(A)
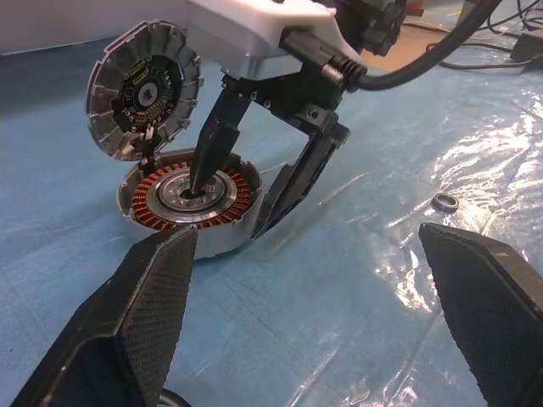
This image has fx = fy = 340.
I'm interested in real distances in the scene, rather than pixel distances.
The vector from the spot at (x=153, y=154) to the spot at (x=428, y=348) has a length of 215 millimetres.
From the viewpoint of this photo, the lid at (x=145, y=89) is 210 millimetres away.
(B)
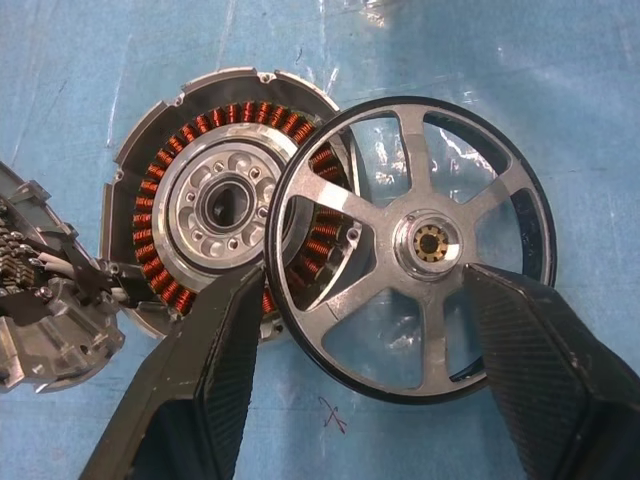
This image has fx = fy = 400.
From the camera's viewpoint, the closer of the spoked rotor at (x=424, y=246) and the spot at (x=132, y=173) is the spoked rotor at (x=424, y=246).
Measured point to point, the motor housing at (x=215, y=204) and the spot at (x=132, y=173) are 35 millimetres apart.
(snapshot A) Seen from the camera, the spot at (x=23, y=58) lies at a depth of 509 millimetres.
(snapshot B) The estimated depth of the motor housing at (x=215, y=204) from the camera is 136 millimetres.
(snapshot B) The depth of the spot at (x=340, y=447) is 129 millimetres.
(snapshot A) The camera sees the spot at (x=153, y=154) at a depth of 240 millimetres.
